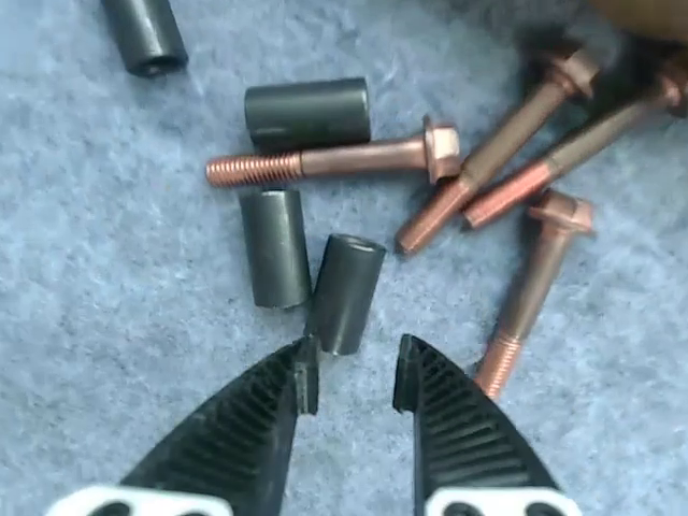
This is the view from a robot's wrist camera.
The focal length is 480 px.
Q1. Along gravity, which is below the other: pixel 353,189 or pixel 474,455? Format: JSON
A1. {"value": "pixel 353,189"}

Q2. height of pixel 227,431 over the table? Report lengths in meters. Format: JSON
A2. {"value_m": 0.068}

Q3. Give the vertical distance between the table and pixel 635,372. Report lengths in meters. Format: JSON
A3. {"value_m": 0.000}

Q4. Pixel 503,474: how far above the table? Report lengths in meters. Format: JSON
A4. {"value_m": 0.077}

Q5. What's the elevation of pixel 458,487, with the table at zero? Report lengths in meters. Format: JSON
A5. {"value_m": 0.081}

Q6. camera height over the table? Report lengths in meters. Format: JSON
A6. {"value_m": 0.152}

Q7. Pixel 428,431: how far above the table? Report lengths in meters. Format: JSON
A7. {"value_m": 0.066}

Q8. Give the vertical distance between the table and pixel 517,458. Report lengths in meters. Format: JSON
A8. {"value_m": 0.072}

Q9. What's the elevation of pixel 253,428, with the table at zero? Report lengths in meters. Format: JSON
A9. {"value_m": 0.067}

